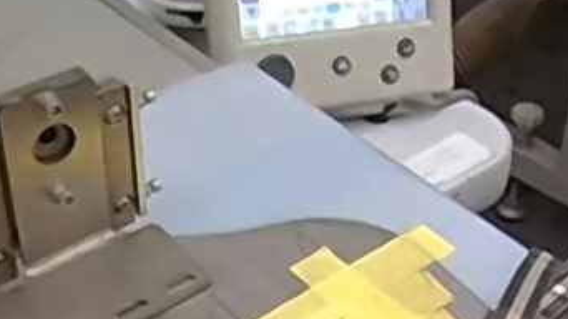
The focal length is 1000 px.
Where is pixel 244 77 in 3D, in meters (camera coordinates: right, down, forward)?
(-0.025, -0.053, 0.641)

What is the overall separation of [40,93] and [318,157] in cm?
22.3

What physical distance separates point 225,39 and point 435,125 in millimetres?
196

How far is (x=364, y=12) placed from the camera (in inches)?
31.17

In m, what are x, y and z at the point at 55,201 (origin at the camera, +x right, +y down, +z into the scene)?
(-0.099, 0.018, 0.435)

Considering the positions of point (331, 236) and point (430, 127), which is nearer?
point (331, 236)

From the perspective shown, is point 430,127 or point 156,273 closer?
point 156,273

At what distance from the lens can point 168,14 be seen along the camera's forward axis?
84.9cm

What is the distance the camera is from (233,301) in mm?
485

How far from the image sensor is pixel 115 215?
18.64 inches

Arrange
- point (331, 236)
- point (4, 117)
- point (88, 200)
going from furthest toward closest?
point (331, 236), point (88, 200), point (4, 117)

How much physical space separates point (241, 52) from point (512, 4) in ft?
3.817

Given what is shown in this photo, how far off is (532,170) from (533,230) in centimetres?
12.7

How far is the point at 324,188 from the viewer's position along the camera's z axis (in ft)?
1.910

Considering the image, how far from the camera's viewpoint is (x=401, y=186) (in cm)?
57.3

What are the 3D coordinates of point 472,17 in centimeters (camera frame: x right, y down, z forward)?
(37.9, -28.5, 199.5)

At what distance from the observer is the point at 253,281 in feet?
1.622

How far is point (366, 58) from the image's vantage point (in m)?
0.788

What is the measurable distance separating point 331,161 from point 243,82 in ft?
0.288

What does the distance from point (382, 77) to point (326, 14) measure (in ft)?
0.226

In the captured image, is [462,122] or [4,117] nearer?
[4,117]

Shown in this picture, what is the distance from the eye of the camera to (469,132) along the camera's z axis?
82.1cm

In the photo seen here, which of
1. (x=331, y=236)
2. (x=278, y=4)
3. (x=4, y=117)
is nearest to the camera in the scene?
(x=4, y=117)
